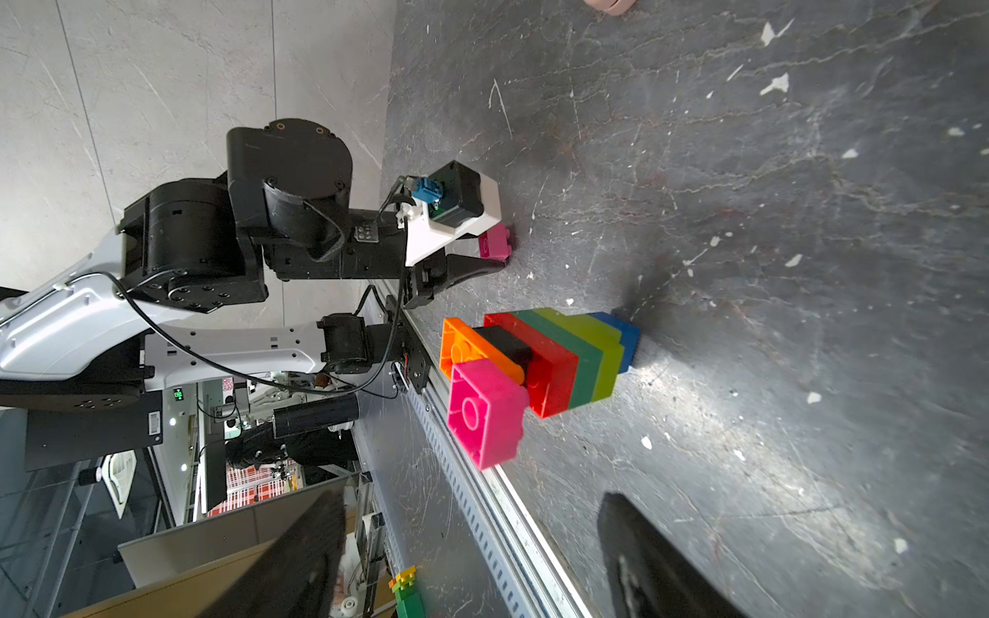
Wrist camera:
(1) Does the direction the gripper faces take it within 2.9 cm of the pink brick at column 489, row 402?
A: Yes B: No
Solution: A
(2) Left or right of the claw is the red block at column 551, row 374?
A: left B: right
Solution: B
(3) Would a 5 cm advance of the TCP along its approach vector fall short of the red block at column 551, row 374?
A: Yes B: No
Solution: A
